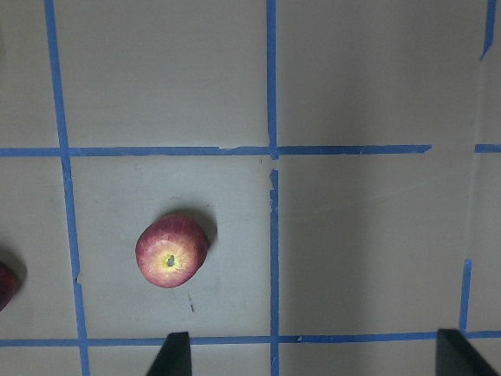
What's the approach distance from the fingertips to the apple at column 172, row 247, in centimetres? ~25.9 centimetres.
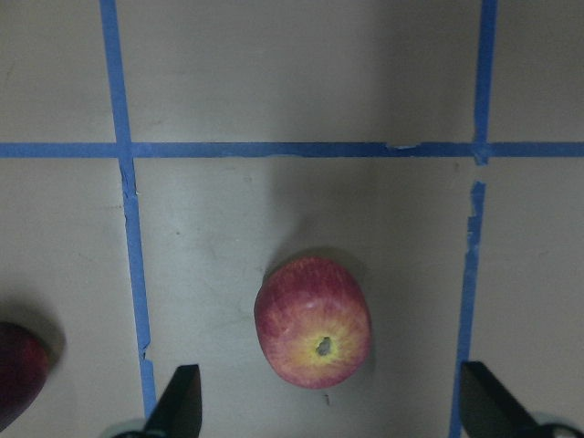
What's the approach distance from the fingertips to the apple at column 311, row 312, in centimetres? ~8.4 centimetres.
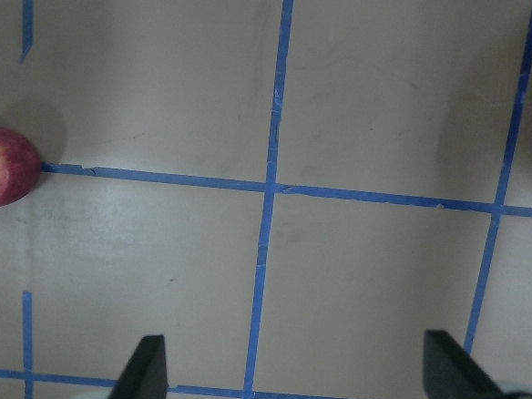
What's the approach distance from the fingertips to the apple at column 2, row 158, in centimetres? ~21.4 centimetres.
